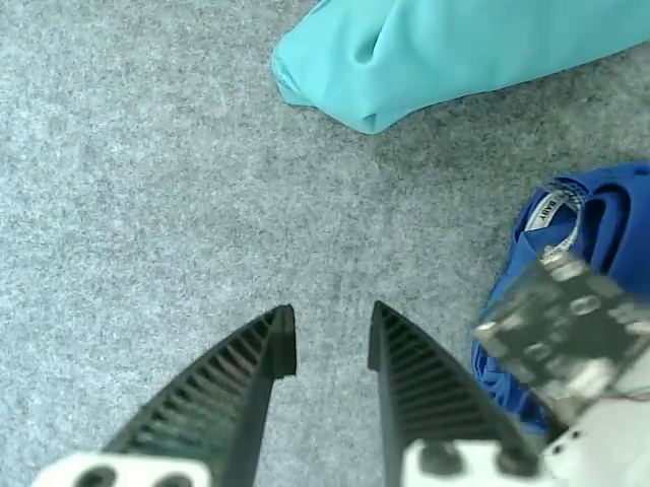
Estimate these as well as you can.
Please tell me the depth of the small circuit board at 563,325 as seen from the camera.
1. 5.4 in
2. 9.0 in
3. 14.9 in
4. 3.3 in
1
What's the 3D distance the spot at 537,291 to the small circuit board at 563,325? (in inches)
0.5 in
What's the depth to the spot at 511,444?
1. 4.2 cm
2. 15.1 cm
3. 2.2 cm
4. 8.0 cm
4
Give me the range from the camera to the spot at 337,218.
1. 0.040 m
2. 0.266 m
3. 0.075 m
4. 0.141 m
2
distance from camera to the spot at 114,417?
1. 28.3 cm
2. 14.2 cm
1
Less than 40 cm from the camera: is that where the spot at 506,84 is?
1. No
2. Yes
2
